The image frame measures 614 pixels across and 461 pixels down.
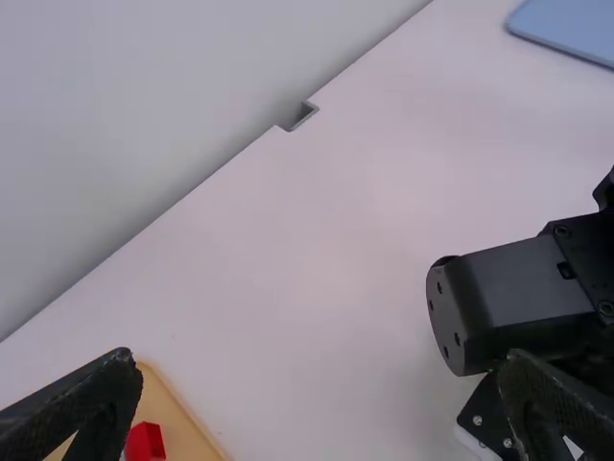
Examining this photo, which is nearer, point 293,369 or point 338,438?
point 338,438

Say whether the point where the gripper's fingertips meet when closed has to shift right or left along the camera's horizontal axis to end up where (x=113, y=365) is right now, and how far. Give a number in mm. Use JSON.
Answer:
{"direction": "left", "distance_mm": 46}

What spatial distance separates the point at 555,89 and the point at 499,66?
9.0 cm

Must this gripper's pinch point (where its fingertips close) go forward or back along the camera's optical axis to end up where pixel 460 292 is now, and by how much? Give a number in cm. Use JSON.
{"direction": "forward", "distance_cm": 7.4}

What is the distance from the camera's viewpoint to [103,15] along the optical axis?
349 millimetres

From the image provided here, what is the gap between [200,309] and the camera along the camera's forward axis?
421mm

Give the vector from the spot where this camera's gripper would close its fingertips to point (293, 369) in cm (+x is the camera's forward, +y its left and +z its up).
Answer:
(28.4, 2.3, -10.2)

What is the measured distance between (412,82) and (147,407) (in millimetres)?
559

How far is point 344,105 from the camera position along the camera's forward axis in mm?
568

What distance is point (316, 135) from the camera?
54.1cm

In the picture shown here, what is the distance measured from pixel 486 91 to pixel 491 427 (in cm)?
48.1

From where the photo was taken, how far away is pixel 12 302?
434 mm

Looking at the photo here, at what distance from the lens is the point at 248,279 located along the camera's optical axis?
1.425 feet

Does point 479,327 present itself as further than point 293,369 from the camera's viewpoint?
No

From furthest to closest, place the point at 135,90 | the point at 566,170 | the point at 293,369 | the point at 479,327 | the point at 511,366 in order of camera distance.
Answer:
the point at 566,170 > the point at 135,90 > the point at 293,369 > the point at 479,327 > the point at 511,366

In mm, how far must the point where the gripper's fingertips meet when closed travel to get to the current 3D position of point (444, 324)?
116

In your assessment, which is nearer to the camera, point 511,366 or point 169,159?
point 511,366

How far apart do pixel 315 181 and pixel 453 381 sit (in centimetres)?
28.8

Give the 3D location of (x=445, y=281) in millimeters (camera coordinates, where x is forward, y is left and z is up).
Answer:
(181, -63, -23)

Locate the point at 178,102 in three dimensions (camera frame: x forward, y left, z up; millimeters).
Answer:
(453, 166, 160)

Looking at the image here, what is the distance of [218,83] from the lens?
478 millimetres

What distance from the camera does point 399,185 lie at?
0.482m

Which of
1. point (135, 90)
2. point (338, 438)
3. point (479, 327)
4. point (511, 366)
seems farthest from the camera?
point (135, 90)

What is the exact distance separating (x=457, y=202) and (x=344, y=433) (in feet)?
0.961

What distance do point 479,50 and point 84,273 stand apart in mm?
678

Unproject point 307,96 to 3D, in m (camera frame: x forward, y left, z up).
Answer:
(0.611, 0.013, 0.224)

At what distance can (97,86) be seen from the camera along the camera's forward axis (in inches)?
14.90
